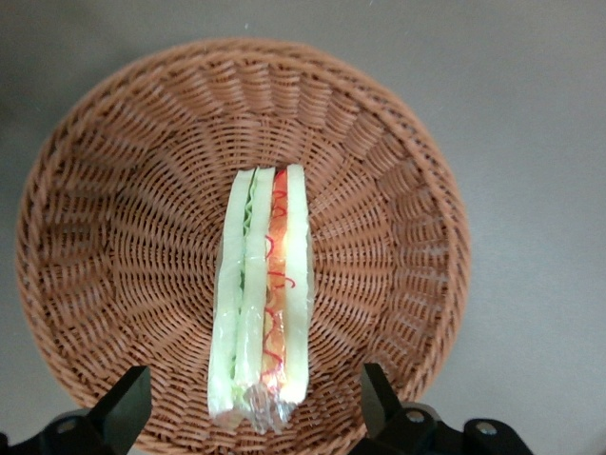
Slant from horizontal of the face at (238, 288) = 39 deg
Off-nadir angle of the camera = 7 deg
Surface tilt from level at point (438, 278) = 65 deg
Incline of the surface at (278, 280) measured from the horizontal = 30 deg
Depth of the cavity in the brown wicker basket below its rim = 5 centimetres
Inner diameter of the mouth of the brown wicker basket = 26 centimetres
